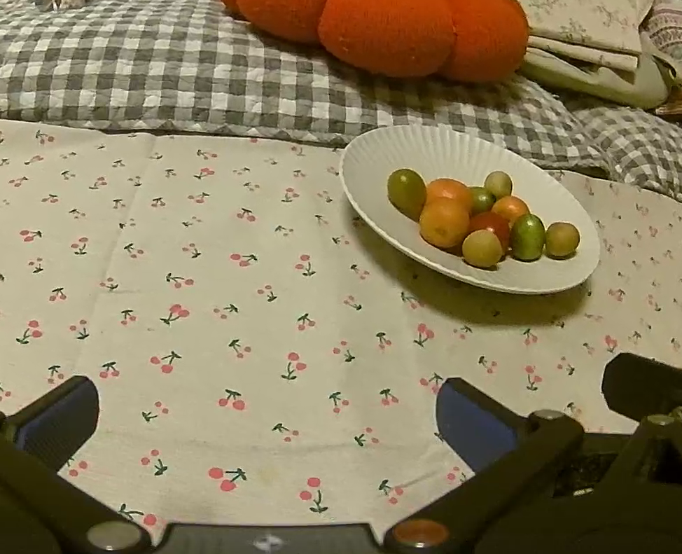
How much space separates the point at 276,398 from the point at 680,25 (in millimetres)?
814

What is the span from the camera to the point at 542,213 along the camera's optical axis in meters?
0.421

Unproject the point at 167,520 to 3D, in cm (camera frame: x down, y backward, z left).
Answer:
(11.0, -20.7, 7.4)

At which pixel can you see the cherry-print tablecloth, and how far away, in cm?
(148,279), 31.2 cm

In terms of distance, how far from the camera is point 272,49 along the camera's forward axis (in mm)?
478

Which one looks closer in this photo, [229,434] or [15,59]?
[229,434]

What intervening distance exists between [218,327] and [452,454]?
5.92 inches

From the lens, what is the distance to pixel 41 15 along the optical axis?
1.580ft

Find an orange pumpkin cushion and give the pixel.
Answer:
(379, 5)

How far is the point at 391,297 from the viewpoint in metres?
0.341

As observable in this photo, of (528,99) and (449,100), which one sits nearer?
(449,100)

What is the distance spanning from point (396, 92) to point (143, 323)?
342 mm

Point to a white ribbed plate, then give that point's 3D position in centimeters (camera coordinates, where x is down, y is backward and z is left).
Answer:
(414,153), at (-10.6, -44.3, -6.5)

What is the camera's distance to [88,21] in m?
0.457

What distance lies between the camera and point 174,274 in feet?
1.050

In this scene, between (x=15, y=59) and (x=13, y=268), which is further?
(x=15, y=59)

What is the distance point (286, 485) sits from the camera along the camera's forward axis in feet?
0.762

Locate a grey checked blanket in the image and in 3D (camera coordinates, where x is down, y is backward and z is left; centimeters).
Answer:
[133, 62], at (-20.0, -42.8, 18.8)

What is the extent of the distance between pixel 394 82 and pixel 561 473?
478 mm

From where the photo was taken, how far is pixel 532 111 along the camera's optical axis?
0.545 metres

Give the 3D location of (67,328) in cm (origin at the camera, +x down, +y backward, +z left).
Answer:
(3.1, -26.9, 15.5)
